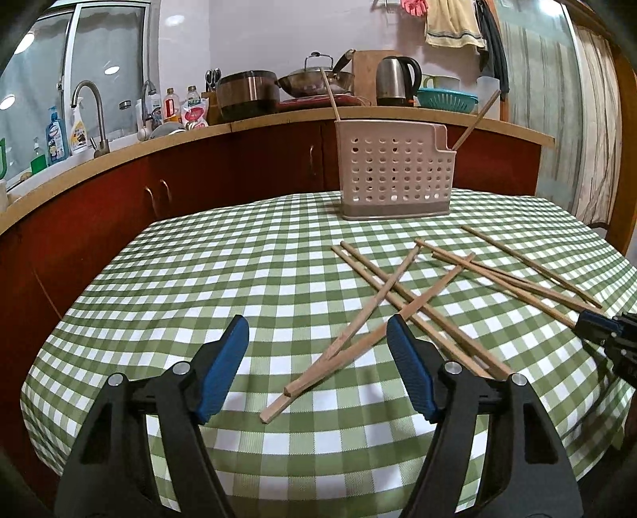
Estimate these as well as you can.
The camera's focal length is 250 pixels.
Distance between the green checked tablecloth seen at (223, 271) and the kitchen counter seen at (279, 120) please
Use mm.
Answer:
643
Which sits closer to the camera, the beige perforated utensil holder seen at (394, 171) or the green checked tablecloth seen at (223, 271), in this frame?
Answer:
green checked tablecloth
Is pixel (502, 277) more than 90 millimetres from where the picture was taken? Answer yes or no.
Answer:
Yes
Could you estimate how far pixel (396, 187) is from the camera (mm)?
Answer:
327
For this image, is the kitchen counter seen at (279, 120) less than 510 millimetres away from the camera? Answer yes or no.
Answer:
No
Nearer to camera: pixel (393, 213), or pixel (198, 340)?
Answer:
pixel (198, 340)
